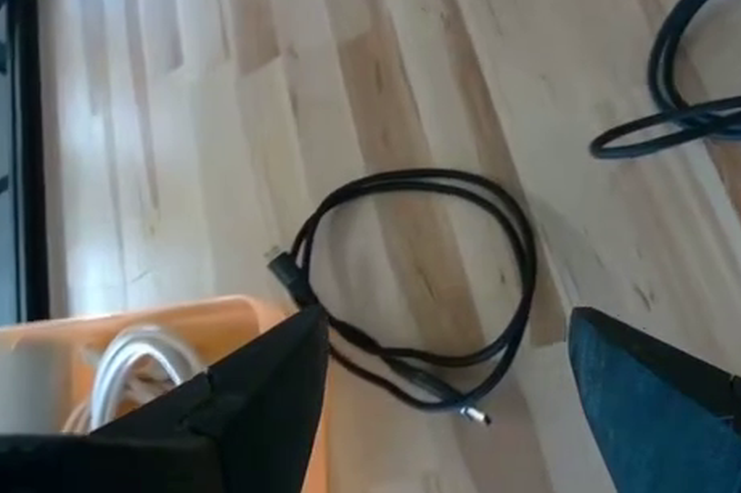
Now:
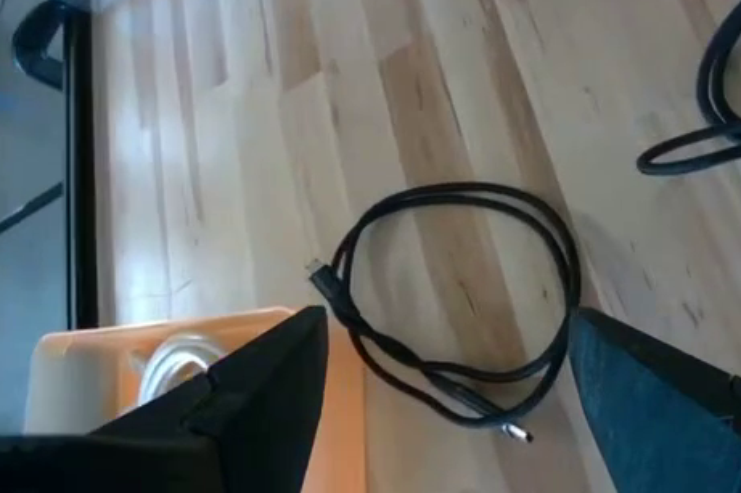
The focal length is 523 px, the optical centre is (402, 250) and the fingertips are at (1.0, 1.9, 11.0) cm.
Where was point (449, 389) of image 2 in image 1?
[409, 375]
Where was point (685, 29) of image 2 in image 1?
[638, 18]
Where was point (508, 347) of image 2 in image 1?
[467, 331]
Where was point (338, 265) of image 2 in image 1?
[297, 253]
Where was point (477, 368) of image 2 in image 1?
[437, 353]
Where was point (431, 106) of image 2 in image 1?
[391, 92]
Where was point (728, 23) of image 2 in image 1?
[677, 12]
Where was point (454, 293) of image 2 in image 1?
[413, 279]
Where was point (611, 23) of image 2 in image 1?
[567, 11]
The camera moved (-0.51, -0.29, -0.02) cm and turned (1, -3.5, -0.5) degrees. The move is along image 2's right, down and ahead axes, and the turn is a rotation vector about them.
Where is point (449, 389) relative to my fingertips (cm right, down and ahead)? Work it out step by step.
Same point in image 1: (409, 375)
Lens distortion: small
With the camera's turn undone = (409, 375) rotated by (-1, 3.5, 0.5) degrees = (440, 385)
Disparity in x = 440 - 449 = -9 px, too small to triangulate
Estimated depth ≈ 28.1 cm
Right of the camera = (x - centre x) · depth / focal length = (449 - 402) · 28.1 / 523 = 2.5 cm
Down from the camera = (y - centre y) · depth / focal length = (389 - 250) · 28.1 / 523 = 7.5 cm
From the fingertips = (right, down, depth) - fingertips = (2.5, 7.5, 28.1) - (1.0, 1.9, 11.0) = (1.5, 5.6, 17.1) cm
Is that point where the fingertips would close? no
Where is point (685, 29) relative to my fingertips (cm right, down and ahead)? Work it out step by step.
Same point in image 1: (638, 18)
Lens distortion: small
With the camera's turn undone = (638, 18) rotated by (-1, 3.5, 0.5) degrees = (678, 24)
Disparity in x = 678 - 685 = -7 px, too small to triangulate
Estimated depth ≈ 27.3 cm
Right of the camera ≈ 15.0 cm
Down from the camera ≈ -11.7 cm
From the fingertips = (right, down, depth) - fingertips = (15.0, -11.7, 27.3) - (1.0, 1.9, 11.0) = (14.0, -13.6, 16.3) cm
Is that point where the fingertips would close? no
